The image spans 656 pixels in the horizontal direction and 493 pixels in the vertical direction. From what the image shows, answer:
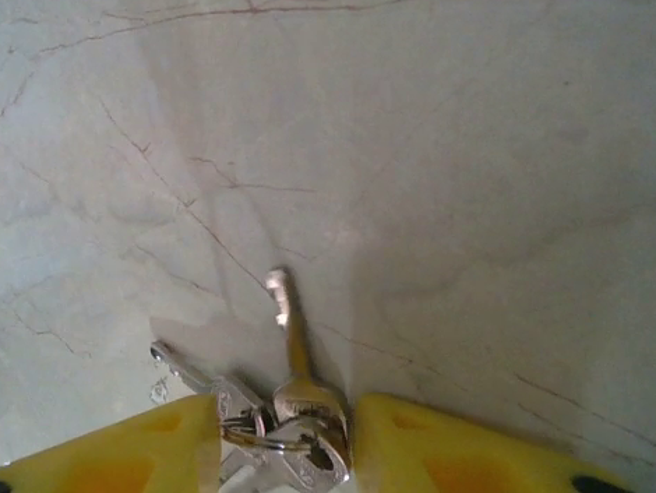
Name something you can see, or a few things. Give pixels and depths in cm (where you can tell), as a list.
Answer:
- key (309, 405): 9.6 cm
- ring (281, 444)
- marble table (465, 130): 6.9 cm

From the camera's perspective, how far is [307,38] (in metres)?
0.08

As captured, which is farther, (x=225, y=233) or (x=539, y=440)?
(x=225, y=233)

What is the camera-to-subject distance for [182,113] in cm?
9.5

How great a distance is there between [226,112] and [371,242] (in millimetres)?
33

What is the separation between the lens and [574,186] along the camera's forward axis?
64 mm

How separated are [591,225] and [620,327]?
0.041ft

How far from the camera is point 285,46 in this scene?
0.08 m

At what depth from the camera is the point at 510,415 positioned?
7.9cm

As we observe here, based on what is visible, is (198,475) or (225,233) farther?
(225,233)

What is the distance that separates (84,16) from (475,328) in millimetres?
92

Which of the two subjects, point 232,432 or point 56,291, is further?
point 56,291

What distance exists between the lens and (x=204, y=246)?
104 millimetres

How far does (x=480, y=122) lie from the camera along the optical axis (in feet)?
0.22

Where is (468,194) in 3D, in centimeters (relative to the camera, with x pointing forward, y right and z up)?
(7.1, 1.8, 0.7)

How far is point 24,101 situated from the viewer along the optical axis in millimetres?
124

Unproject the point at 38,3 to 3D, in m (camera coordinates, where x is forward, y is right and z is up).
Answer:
(0.109, -0.062, 0.052)

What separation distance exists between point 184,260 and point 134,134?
0.03 meters
